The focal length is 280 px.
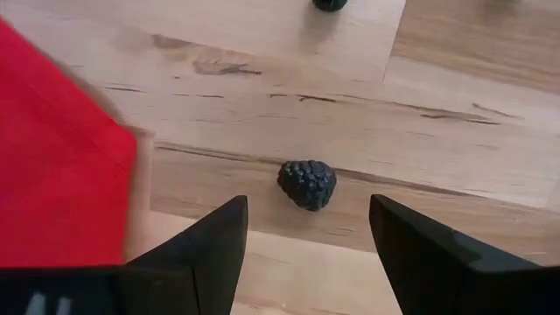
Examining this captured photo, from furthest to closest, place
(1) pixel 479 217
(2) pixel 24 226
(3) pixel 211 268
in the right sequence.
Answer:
(1) pixel 479 217 > (2) pixel 24 226 > (3) pixel 211 268

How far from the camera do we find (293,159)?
142 millimetres

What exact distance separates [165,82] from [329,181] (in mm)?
89

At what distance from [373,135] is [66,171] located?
140mm

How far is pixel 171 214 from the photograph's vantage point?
0.152 meters

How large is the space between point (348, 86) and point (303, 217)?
0.232 feet

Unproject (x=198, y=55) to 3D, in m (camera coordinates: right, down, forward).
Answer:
(-0.040, -0.046, 0.128)

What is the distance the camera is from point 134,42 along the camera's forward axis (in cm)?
12.7

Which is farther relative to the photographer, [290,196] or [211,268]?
[290,196]

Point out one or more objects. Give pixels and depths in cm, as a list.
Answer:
- single red cloth [61, 157]: 12.2 cm

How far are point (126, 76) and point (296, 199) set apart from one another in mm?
98

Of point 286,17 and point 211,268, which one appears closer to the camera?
point 211,268

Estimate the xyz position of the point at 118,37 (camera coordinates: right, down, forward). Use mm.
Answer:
(-75, -54, 127)

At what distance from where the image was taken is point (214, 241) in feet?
0.229

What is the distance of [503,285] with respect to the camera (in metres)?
0.048

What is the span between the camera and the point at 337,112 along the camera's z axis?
0.135m

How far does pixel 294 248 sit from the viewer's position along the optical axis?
15.7 cm

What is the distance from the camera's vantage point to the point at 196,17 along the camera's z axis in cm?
12.4
